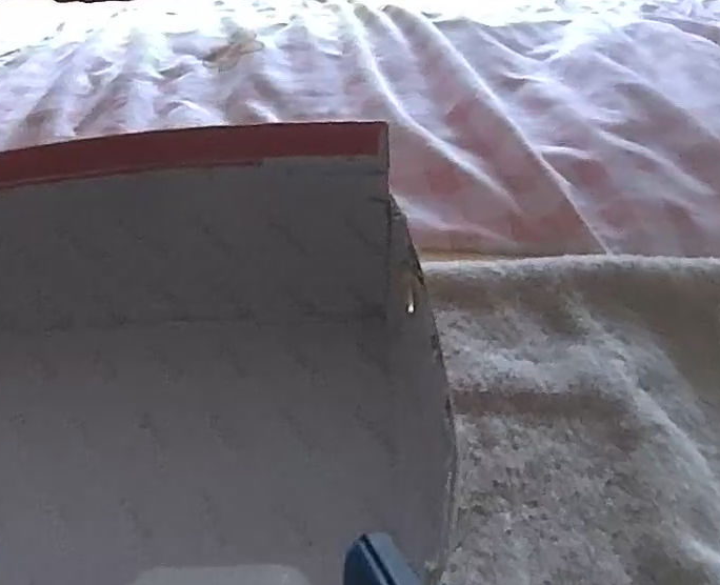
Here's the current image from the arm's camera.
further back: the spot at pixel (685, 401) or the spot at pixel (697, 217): The spot at pixel (697, 217)
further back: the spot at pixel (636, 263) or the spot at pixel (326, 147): The spot at pixel (636, 263)
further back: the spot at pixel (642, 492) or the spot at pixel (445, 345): The spot at pixel (445, 345)
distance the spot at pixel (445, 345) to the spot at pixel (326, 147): 4 inches
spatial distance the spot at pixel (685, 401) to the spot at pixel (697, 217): 5 inches
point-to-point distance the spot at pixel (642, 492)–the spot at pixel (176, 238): 8 inches
